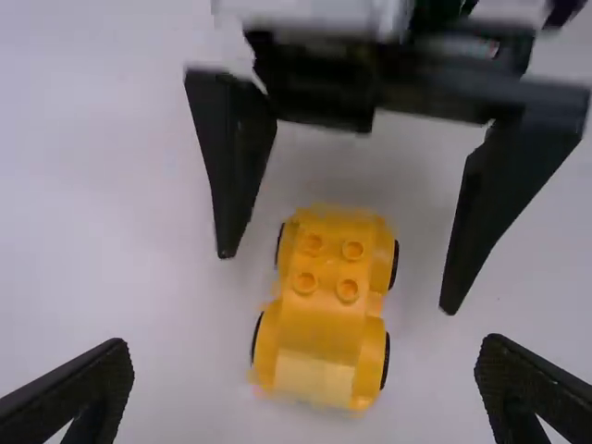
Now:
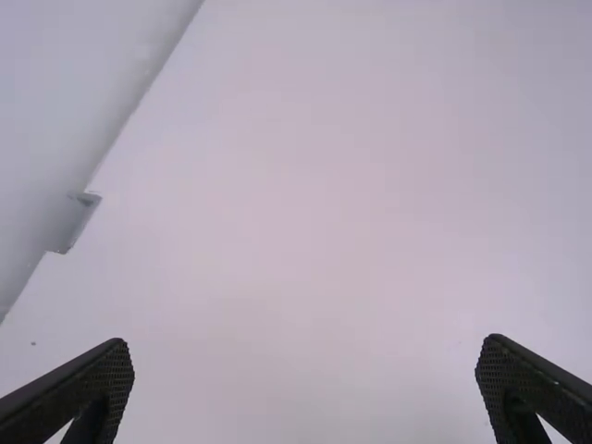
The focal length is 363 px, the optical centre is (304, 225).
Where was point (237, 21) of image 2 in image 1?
out of view
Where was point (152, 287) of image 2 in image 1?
out of view
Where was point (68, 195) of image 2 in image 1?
out of view
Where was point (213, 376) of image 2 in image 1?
out of view
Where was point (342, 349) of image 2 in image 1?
[166, 383]
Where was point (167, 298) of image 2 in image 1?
out of view
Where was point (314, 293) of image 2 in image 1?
[134, 313]
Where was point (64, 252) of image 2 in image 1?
out of view
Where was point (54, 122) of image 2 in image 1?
out of view
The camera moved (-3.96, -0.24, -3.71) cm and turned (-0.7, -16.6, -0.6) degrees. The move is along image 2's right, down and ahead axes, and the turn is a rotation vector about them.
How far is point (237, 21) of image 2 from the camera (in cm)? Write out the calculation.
Same point in image 1: out of view, so can't triangulate
Depth by eye ≈ 43.6 cm
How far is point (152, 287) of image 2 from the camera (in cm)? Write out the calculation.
Same point in image 1: out of view, so can't triangulate
Depth by eye ≈ 29.4 cm
